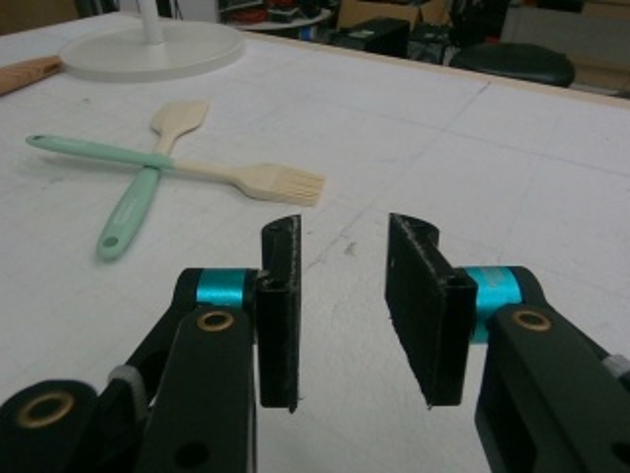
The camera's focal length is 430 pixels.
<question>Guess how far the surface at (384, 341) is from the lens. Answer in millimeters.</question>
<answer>177 millimeters</answer>
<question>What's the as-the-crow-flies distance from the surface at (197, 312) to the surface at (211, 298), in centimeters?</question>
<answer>1.0 centimeters</answer>
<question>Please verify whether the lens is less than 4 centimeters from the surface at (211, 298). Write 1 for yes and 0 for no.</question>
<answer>0</answer>
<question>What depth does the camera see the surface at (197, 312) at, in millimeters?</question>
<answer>71 millimeters</answer>
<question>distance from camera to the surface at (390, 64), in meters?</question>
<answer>0.464 meters</answer>
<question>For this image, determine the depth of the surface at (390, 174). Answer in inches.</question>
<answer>11.1 inches</answer>
